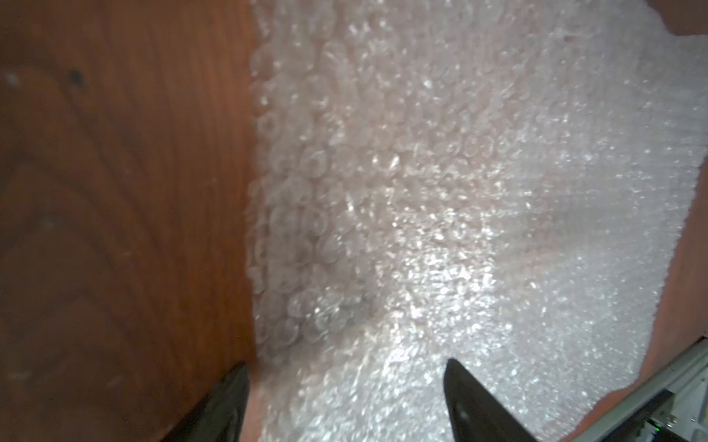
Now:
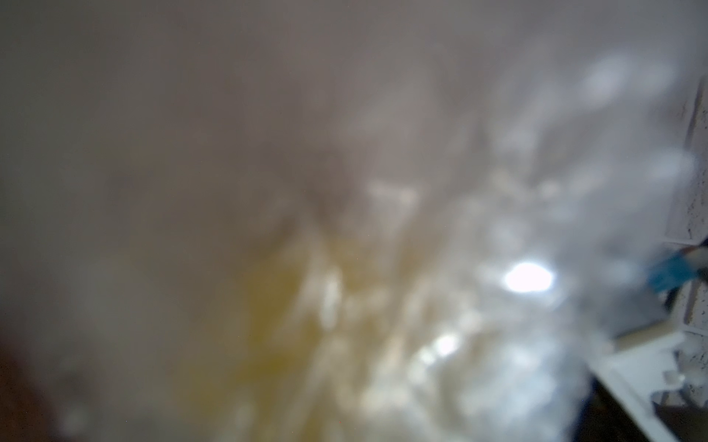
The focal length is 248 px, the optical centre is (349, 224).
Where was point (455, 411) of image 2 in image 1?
moved
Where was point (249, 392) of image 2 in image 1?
moved
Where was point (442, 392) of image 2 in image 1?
moved
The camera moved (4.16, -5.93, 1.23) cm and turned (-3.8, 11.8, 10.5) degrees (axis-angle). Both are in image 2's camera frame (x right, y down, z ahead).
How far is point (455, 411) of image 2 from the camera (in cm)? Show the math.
Match in image 1: it moved, so can't triangulate
Depth by eye ≈ 7.0 cm
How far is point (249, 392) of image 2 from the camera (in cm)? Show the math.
Match in image 1: it moved, so can't triangulate
Depth by eye ≈ 7.7 cm
